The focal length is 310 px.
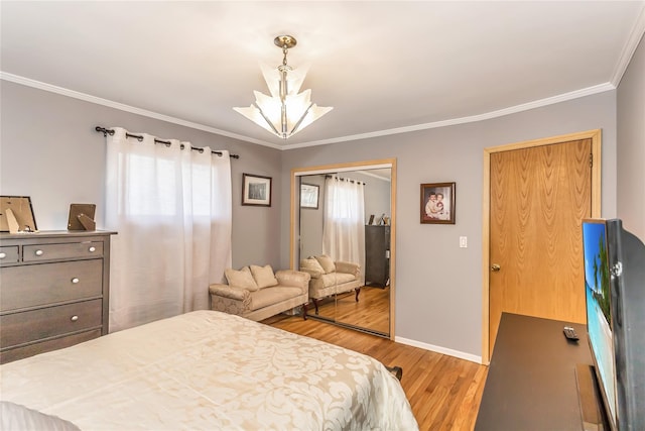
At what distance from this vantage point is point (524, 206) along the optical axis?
287 centimetres

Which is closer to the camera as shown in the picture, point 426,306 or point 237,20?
point 237,20

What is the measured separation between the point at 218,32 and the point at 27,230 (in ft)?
6.64

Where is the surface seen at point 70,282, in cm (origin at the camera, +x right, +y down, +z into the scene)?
(-184, 49, 227)

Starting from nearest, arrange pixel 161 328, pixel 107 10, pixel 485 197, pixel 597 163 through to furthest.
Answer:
pixel 107 10, pixel 161 328, pixel 597 163, pixel 485 197

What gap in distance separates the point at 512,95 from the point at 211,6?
7.92 ft

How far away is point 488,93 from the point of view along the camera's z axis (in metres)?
2.60

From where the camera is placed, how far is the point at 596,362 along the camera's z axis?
114cm

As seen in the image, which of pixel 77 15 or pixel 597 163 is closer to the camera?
pixel 77 15

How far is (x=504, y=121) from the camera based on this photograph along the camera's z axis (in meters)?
3.00

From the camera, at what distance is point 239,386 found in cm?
137

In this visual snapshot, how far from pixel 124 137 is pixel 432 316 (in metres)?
3.65

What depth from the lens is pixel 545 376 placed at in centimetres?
126

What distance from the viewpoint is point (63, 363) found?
4.95 ft

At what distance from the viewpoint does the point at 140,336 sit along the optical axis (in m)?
1.86

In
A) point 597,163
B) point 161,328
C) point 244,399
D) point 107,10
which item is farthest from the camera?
point 597,163

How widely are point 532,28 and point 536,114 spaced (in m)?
1.34

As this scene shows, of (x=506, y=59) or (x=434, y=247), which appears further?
(x=434, y=247)

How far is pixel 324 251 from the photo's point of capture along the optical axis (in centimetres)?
435

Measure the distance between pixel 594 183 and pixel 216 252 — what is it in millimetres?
3791

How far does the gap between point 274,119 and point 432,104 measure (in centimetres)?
167

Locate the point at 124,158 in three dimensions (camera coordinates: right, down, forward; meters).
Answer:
(-1.90, -0.54, 2.99)

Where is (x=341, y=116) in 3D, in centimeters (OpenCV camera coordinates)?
(20, -104, 327)
